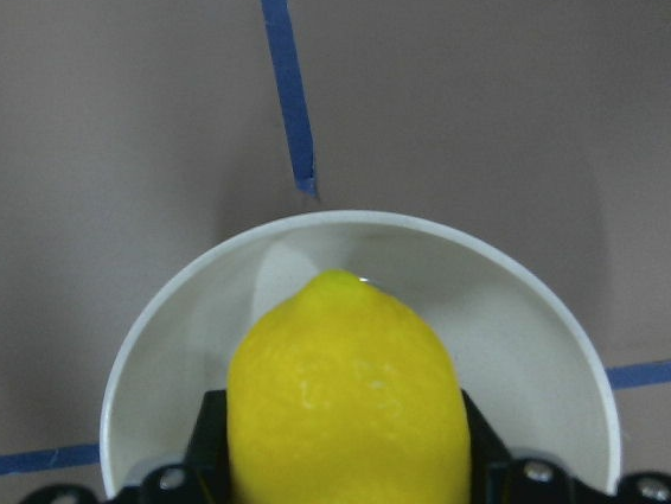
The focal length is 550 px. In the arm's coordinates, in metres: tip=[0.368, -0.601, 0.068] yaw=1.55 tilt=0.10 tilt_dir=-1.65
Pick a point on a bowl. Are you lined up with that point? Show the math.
Bowl: pixel (526, 362)
Spot straight below the gripper: (339, 338)
Offset right in the image ≈ 0.066 m
Offset up in the image ≈ 0.002 m
Image right, in the arm's axes = (cos(yaw), sin(yaw)) = (cos(1.55), sin(1.55)) = (0.021, 1.000)
Image up, in the arm's axes = (-sin(yaw), cos(yaw)) = (-1.000, 0.021)
Move = offset right × image right + offset up × image up = 0.066 × (0.021, 1.000) + 0.002 × (-1.000, 0.021) = (-0.001, 0.066) m
New position = tip + move = (0.368, -0.601) + (-0.001, 0.066) = (0.367, -0.535) m
Distance to move = √((-0.001)² + 0.066²) = 0.066 m
Lined up (within 0.02 m)? 0.066 ≥ 0.02, so no
